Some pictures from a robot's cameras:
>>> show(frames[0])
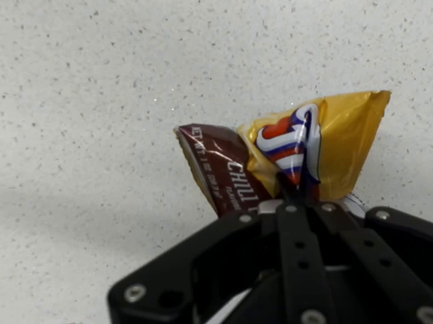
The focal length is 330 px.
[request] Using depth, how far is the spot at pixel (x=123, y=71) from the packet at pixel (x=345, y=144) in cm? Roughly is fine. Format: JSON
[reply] {"estimate_cm": 17}
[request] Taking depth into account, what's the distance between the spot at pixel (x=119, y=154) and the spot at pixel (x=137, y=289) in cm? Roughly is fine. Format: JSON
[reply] {"estimate_cm": 19}
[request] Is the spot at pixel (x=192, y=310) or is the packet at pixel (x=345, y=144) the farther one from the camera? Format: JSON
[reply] {"estimate": "packet at pixel (x=345, y=144)"}
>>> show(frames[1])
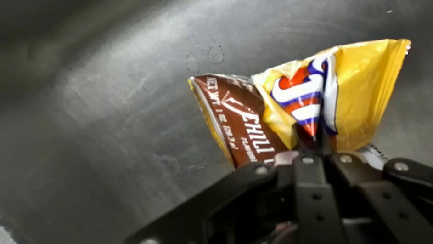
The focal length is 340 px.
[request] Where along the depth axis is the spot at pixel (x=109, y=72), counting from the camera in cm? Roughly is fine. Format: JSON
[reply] {"estimate_cm": 32}
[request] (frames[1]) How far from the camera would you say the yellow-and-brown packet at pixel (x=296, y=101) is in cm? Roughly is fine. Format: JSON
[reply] {"estimate_cm": 15}
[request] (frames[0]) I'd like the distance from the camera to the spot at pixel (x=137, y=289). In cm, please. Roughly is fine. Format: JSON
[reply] {"estimate_cm": 9}
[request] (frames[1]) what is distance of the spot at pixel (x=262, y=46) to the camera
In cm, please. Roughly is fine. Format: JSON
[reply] {"estimate_cm": 28}
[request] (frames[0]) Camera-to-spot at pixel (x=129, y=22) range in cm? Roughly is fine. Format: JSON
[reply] {"estimate_cm": 24}
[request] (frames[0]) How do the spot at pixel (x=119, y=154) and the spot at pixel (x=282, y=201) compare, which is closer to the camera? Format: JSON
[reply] {"estimate": "spot at pixel (x=282, y=201)"}
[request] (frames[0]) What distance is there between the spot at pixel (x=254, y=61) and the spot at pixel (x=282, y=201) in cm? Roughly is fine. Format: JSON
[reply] {"estimate_cm": 14}
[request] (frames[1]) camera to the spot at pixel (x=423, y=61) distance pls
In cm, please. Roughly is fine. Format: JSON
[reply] {"estimate_cm": 26}
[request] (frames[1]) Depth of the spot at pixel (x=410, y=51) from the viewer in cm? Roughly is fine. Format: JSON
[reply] {"estimate_cm": 26}
